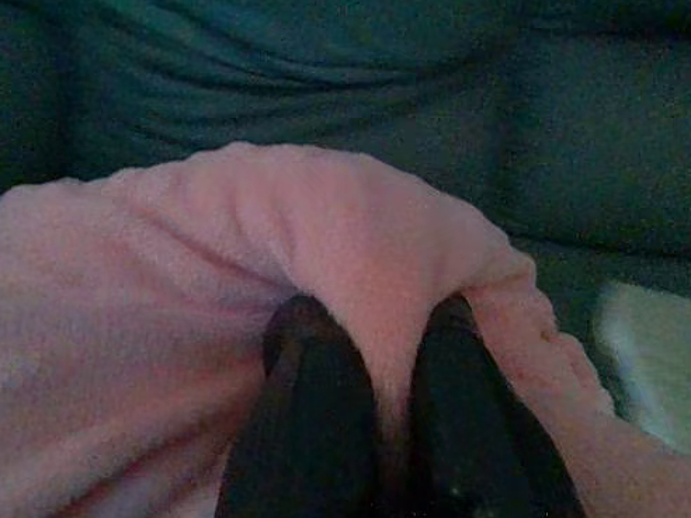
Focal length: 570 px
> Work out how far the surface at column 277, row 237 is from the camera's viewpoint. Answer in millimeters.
93 millimeters
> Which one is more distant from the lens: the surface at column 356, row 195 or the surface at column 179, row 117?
The surface at column 179, row 117
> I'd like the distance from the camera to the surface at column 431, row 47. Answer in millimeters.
563 millimeters
